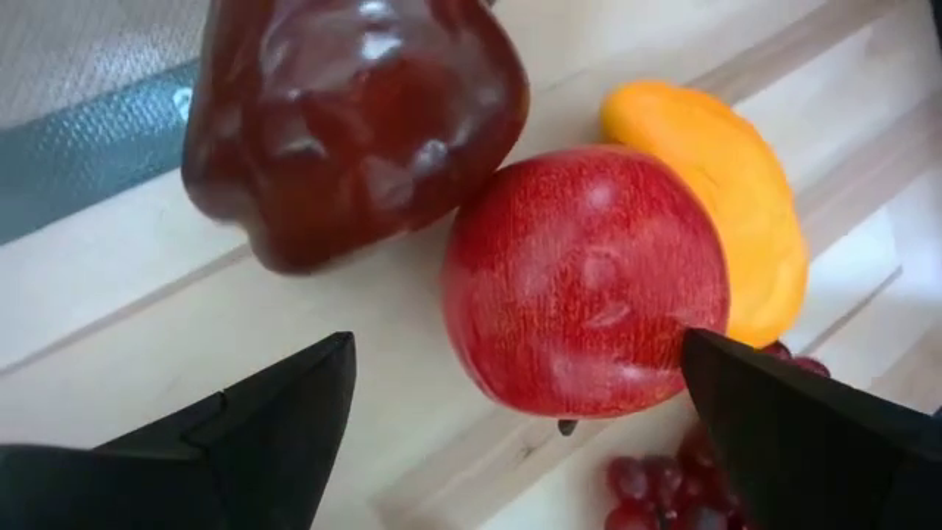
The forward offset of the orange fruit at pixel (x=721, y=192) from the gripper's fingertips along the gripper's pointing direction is 6 cm.
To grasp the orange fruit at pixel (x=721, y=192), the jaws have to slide right.
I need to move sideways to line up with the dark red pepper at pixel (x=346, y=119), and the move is 4 cm left.
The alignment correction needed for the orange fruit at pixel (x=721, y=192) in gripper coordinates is 7 cm right and 3 cm up.
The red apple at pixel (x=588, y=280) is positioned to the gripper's right.
